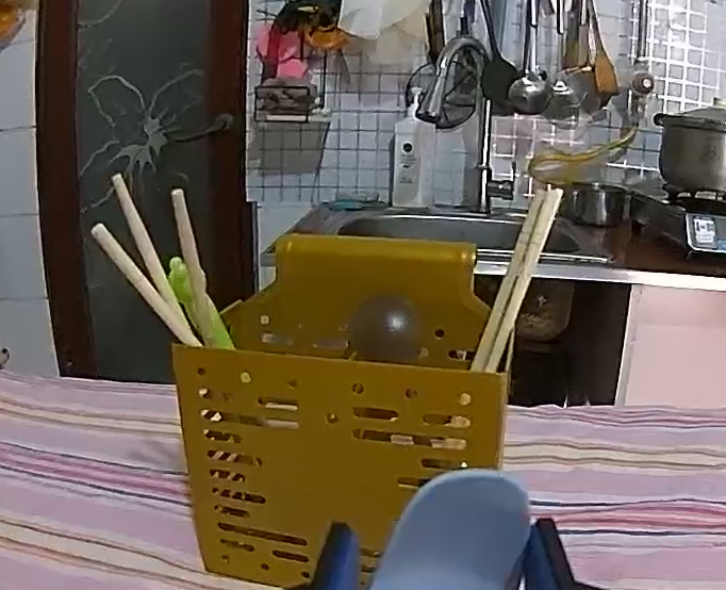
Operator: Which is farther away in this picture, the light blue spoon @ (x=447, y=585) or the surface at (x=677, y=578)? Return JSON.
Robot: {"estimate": "surface at (x=677, y=578)"}
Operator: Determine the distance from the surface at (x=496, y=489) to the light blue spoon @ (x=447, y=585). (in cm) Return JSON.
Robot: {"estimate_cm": 2.0}
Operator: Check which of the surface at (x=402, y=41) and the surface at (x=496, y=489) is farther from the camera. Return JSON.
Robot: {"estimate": "surface at (x=402, y=41)"}
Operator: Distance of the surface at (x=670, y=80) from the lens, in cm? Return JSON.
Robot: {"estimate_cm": 142.5}
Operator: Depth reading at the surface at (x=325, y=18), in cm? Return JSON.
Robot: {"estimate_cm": 139.6}
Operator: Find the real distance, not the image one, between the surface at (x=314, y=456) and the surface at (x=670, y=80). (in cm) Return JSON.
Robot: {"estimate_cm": 150.1}
